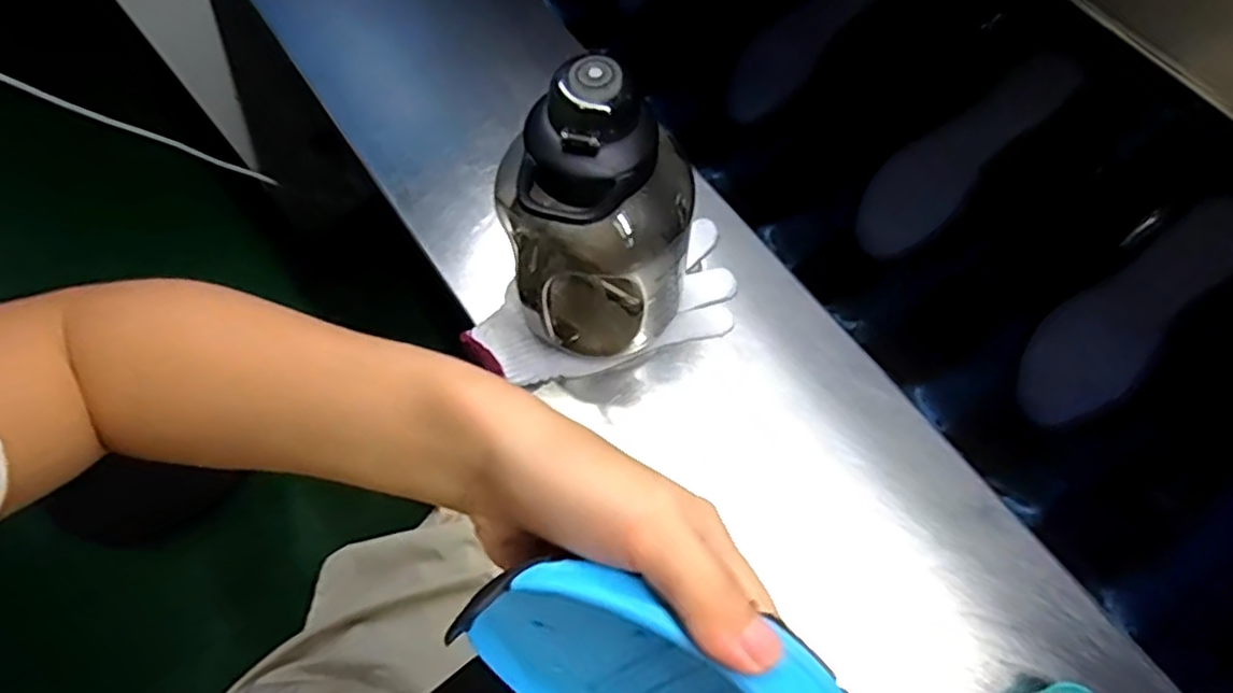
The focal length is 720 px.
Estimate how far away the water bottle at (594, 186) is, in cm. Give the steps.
Edge pixels: (594, 53), (594, 357)
Actual size ~ 20.2 cm
Apparent size = 357 - 53 = 304 px
Distance = focal length * actual size / apparent size = 720 * 20.2 / 304 = 47.8 cm
